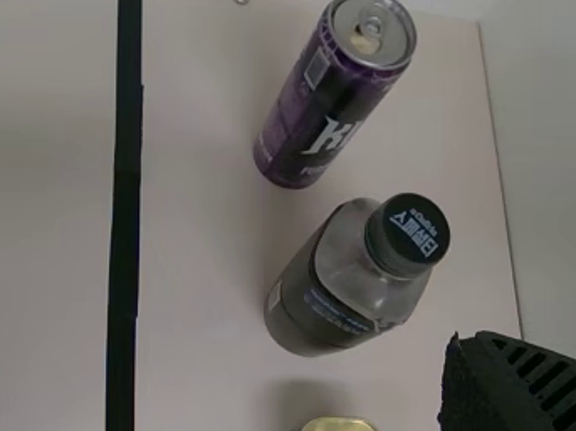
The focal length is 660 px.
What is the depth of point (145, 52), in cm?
49.6
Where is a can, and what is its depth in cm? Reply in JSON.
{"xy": [358, 51], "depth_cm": 36.4}
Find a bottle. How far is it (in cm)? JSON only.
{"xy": [355, 282], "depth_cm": 34.8}
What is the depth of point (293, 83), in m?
0.413
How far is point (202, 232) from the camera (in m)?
0.470
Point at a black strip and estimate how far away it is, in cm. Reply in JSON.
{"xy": [123, 235], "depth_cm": 45.3}
